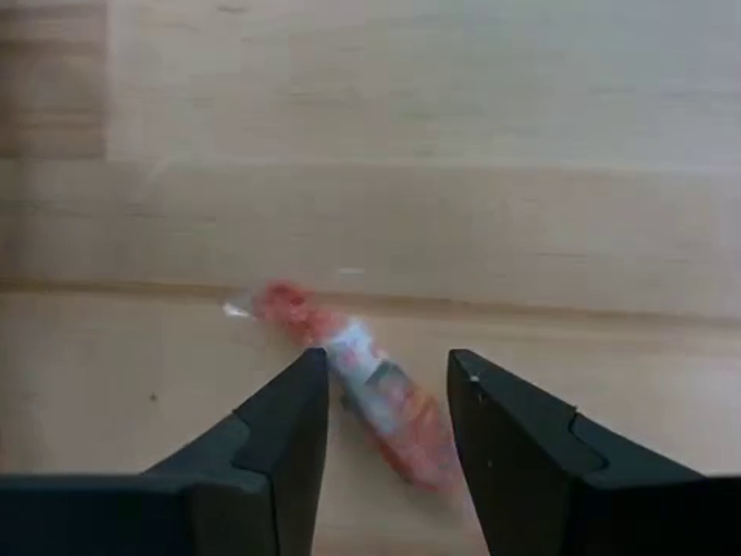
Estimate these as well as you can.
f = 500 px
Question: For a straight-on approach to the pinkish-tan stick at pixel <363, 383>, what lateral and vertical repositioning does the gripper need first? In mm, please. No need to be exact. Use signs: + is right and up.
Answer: (-6, -6)

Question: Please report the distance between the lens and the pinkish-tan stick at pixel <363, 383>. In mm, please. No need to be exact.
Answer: 115

